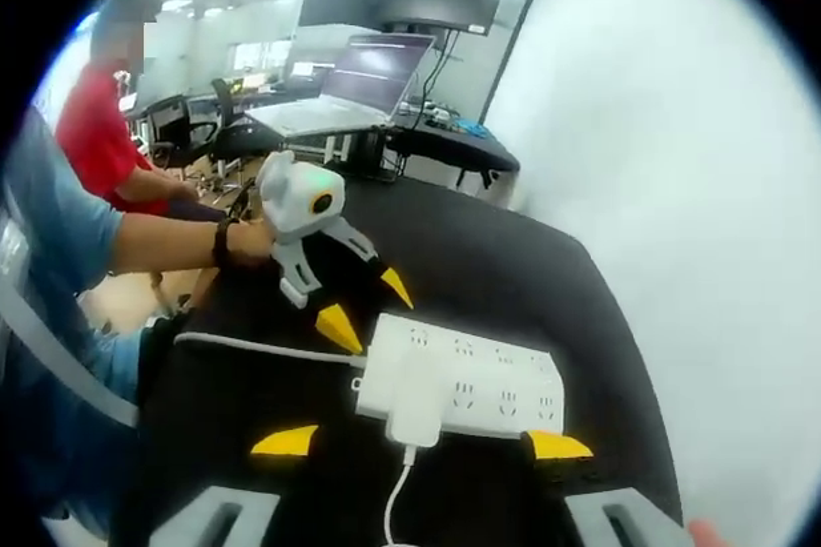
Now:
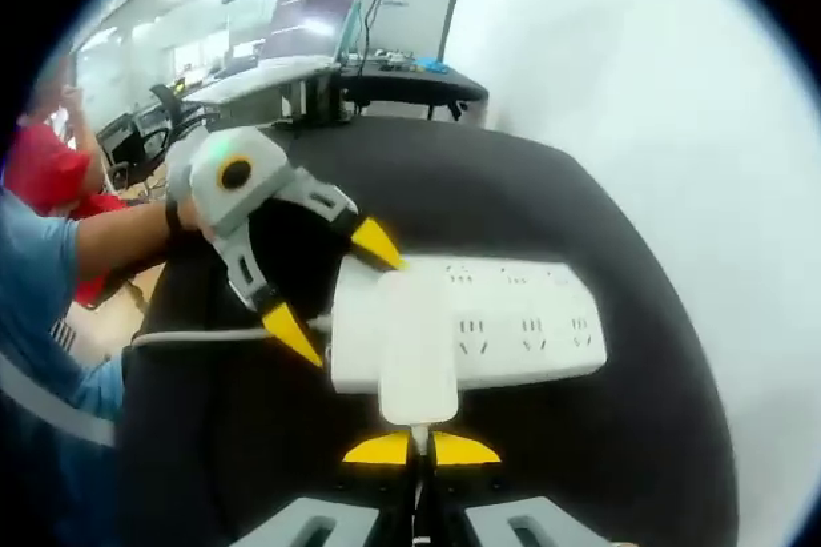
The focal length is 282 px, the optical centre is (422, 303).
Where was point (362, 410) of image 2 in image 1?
[374, 431]
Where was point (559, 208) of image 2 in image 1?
[557, 298]
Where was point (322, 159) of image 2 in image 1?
[364, 215]
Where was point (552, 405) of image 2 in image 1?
[514, 458]
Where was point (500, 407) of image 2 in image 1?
[473, 452]
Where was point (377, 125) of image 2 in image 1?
[415, 190]
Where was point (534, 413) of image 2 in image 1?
[498, 461]
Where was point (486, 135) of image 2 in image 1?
[508, 216]
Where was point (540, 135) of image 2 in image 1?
[558, 219]
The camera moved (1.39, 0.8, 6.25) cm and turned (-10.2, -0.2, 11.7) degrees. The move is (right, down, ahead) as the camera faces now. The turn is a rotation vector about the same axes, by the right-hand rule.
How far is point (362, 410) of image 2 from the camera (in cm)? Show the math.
Match in image 1: (374, 431)
Lens distortion: too large to triangulate
Depth by eye ≈ 16.8 cm
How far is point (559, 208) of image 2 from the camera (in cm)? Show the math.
Match in image 1: (557, 298)
Lens distortion: too large to triangulate
Depth by eye ≈ 36.0 cm
